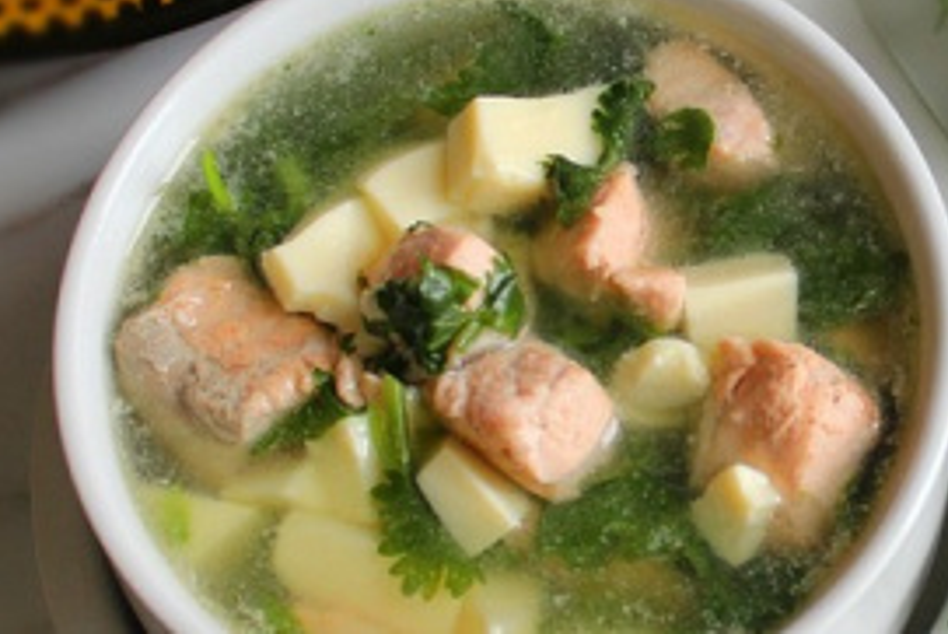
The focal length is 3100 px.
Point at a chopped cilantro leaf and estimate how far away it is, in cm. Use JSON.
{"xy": [421, 541], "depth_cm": 48.6}
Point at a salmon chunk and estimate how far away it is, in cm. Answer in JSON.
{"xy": [222, 352], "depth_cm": 49.9}
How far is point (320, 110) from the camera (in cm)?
53.1
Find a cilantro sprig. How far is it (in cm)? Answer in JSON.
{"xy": [627, 145], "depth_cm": 52.5}
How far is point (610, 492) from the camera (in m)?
0.493
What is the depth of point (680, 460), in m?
0.497
